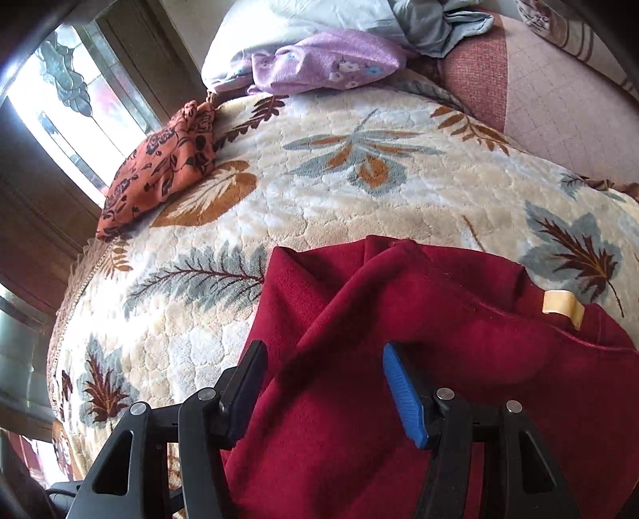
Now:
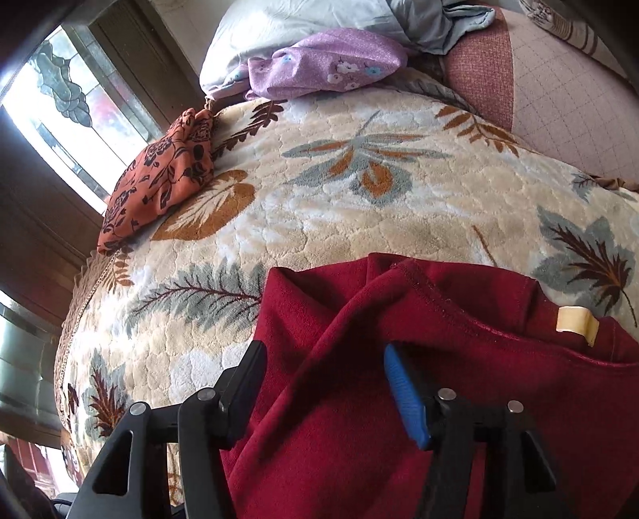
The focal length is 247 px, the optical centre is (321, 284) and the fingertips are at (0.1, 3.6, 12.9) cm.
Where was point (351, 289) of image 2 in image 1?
[351, 267]
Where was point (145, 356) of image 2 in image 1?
[143, 338]
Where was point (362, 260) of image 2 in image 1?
[360, 241]
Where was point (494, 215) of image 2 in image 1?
[483, 207]
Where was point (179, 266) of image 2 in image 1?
[179, 250]
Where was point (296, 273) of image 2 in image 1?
[297, 253]
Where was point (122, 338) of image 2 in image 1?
[120, 321]
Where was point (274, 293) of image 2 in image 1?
[277, 270]
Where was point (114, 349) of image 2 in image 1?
[111, 332]
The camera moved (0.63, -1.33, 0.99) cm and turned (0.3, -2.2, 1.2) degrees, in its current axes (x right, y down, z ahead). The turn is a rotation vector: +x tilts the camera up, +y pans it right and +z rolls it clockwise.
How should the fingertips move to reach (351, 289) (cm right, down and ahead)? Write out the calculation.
Match in image 1: (351, 267)
Lens distortion: small
With the camera's turn undone = (351, 267) rotated by (-0.3, 2.2, -1.2) degrees = (360, 267)
Shift in y = 267 - 289 = -22 px
Pixels from centre = 267 - 284 = -17 px
Depth = (focal length * move down - pixels from centre * move ahead) / shift = (247 * (-1.33) - (-17) * 0.99) / (-22) = (-328.51 - (-16.83)) / (-22) = -311.68 / (-22) = 14.2 cm
Right of the camera = (x - centre x) * depth / focal length = (351 - 321) * 14.2 / 247 = 1.7 cm
Down from the camera = (y - centre y) * depth / focal length = (289 - 284) * 14.2 / 247 = 0.3 cm
From the fingertips = (right, down, depth) - fingertips = (1.7, 0.3, 14.2) - (0.1, 3.6, 12.9) = (1.6, -3.3, 1.3) cm
If I closed now, would that point be between the fingertips? no
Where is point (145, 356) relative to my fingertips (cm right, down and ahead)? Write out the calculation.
Match in image 1: (143, 338)
Lens distortion: too large to triangulate
Estimated depth ~ 19.1 cm
Right of the camera ~ -17.4 cm
Down from the camera ~ 7.2 cm
From the fingertips = (right, down, depth) - fingertips = (-17.4, 7.2, 19.1) - (0.1, 3.6, 12.9) = (-17.5, 3.6, 6.2) cm
If I closed now, would that point be between the fingertips? no
